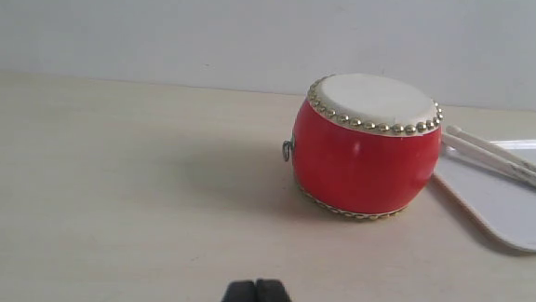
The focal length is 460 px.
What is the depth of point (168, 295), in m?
0.343
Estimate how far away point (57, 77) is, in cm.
64.5
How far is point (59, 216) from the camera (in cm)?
40.5
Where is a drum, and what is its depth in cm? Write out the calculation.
Location: (362, 149)
Opposite edges: (298, 114), (430, 176)
Apparent span = √((430 − 298)² + (176 − 114)²) = 146 px
Real span ≈ 13.2 cm
Distance = focal length × real span ÷ apparent span = 460 × 13.2 ÷ 146 = 41.6 cm
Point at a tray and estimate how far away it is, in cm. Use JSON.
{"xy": [514, 210], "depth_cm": 47.2}
